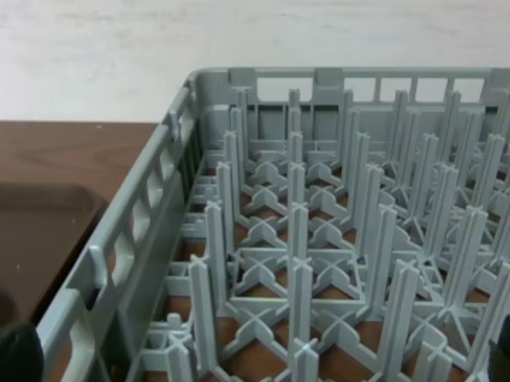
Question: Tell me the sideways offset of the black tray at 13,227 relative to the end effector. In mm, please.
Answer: Left: 223 mm.

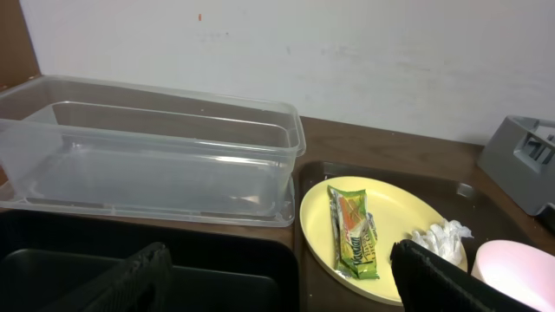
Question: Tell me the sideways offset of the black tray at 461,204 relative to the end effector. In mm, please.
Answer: Right: 272 mm.

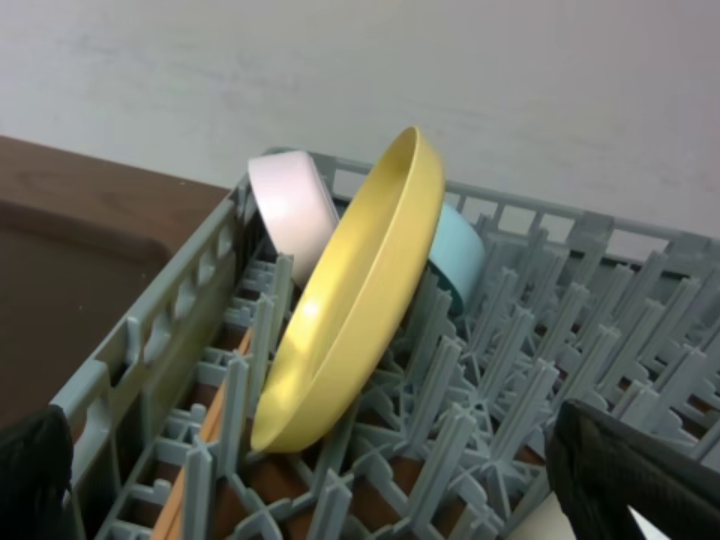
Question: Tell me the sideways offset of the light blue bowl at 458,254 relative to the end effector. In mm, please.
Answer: Right: 113 mm.

